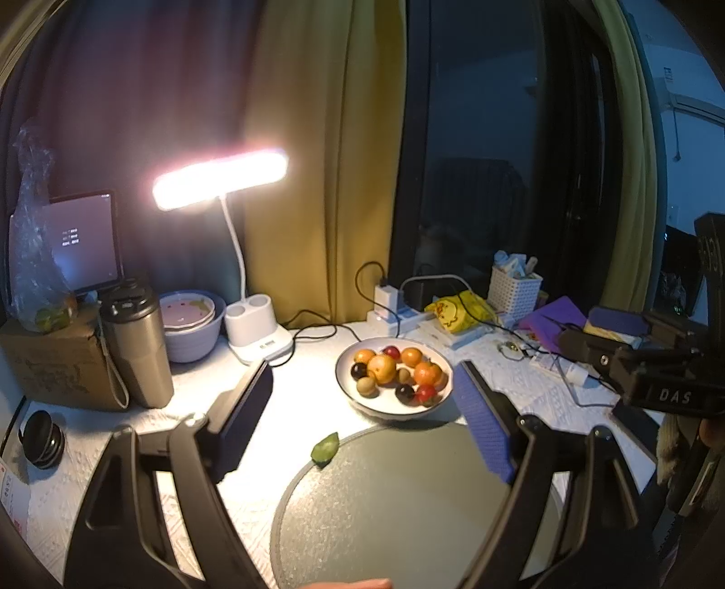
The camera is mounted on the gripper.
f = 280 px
From where the picture was taken, the spot at pixel (148, 404) is about eleven inches away.
From the spot at pixel (521, 129) to the spot at pixel (226, 356) it is forty-one inches.
The spot at pixel (343, 310) lies at roughly twenty-two inches from the camera.
